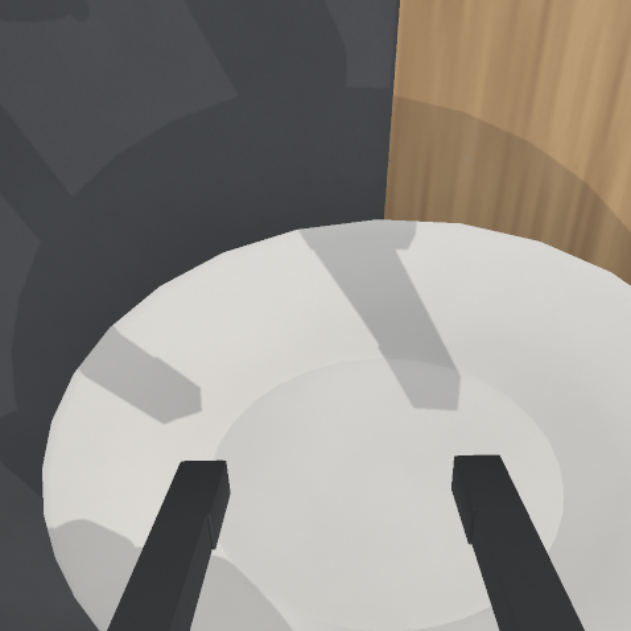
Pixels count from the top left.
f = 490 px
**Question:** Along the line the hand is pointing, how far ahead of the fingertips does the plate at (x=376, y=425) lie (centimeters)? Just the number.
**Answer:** 1.8

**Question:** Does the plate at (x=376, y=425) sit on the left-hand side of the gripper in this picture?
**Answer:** no

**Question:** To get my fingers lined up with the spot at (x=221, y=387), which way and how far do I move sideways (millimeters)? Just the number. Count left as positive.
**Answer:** 38

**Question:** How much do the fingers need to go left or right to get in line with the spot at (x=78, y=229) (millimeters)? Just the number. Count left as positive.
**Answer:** 79

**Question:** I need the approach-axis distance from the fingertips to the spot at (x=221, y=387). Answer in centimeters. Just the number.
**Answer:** 1.6

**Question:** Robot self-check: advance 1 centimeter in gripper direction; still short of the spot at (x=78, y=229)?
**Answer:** yes

